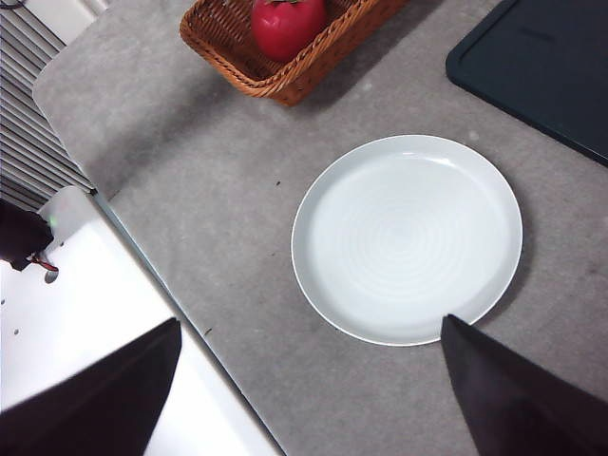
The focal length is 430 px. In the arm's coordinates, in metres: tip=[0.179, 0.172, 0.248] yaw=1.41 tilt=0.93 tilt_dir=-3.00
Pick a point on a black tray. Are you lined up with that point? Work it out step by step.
Black tray: at (535, 57)
Going straight down, the gripper lands at: (424, 411)
Offset right in the picture ≈ 0.133 m
Offset up in the picture ≈ 0.290 m
Picture right, in the arm's axes = (cos(yaw), sin(yaw)) = (cos(1.41), sin(1.41)) = (0.160, 0.987)
Picture up, in the arm's axes = (-sin(yaw), cos(yaw)) = (-0.987, 0.160)
Move = offset right × picture right + offset up × picture up = 0.133 × (0.160, 0.987) + 0.290 × (-0.987, 0.160) = (-0.265, 0.178) m
Target = tip + move = (0.179, 0.172) + (-0.265, 0.178) = (-0.086, 0.350) m
Length of the move = √((-0.265)² + 0.178²) = 0.319 m
Lined up (within 0.02 m)? 0.319 ≥ 0.02, so no
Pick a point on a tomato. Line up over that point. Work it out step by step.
Tomato: at (283, 24)
Going straight down, the gripper lands at: (424, 411)
Offset right in the picture ≈ -0.092 m
Offset up in the picture ≈ 0.365 m
Picture right, in the arm's axes = (cos(yaw), sin(yaw)) = (cos(1.41), sin(1.41)) = (0.160, 0.987)
Picture up, in the arm's axes = (-sin(yaw), cos(yaw)) = (-0.987, 0.160)
Move = offset right × picture right + offset up × picture up = -0.092 × (0.160, 0.987) + 0.365 × (-0.987, 0.160) = (-0.375, -0.032) m
Target = tip + move = (0.179, 0.172) + (-0.375, -0.032) = (-0.196, 0.140) m
Length of the move = √((-0.375)² + (-0.032)²) = 0.376 m
Lined up before moving (within 0.02 m)? 0.376 ≥ 0.02, so no
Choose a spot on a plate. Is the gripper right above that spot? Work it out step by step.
Plate: at (406, 235)
Going straight down, the gripper lands at: (424, 411)
Offset right in the picture ≈ 0.002 m
Offset up in the picture ≈ 0.137 m
Picture right, in the arm's axes = (cos(yaw), sin(yaw)) = (cos(1.41), sin(1.41)) = (0.160, 0.987)
Picture up, in the arm's axes = (-sin(yaw), cos(yaw)) = (-0.987, 0.160)
Move = offset right × picture right + offset up × picture up = 0.002 × (0.160, 0.987) + 0.137 × (-0.987, 0.160) = (-0.135, 0.024) m
Target = tip + move = (0.179, 0.172) + (-0.135, 0.024) = (0.044, 0.196) m
Length of the move = √((-0.135)² + 0.024²) = 0.137 m
Lined up (within 0.02 m)? 0.137 ≥ 0.02, so no
